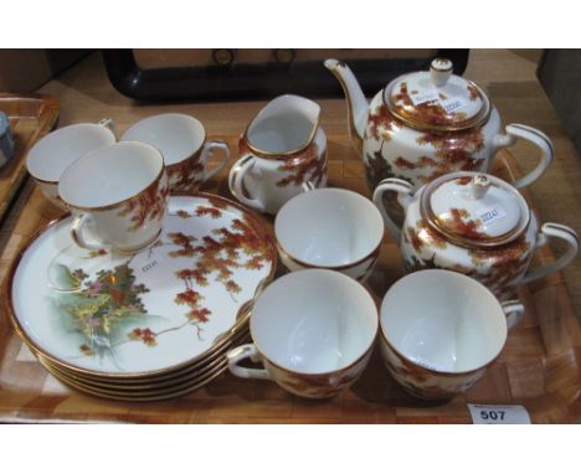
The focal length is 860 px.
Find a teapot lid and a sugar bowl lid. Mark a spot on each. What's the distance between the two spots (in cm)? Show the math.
Teapot lid: at (437, 99), depth ≈ 70.4 cm
Sugar bowl lid: at (474, 209), depth ≈ 65.5 cm
Difference in the image plane ≈ 9.3 cm
Depth difference = 70.4 - 65.5 = 4.9 cm
Total distance = √(difference in the image plane² + depth difference²) = √(9.3² + 4.9²) = 10.5 cm
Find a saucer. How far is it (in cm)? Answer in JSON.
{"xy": [140, 293], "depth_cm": 68.7}
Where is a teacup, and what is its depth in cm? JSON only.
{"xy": [309, 334], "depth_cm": 69.7}
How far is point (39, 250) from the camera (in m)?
0.720
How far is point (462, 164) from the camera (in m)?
0.707
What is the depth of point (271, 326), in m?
0.679
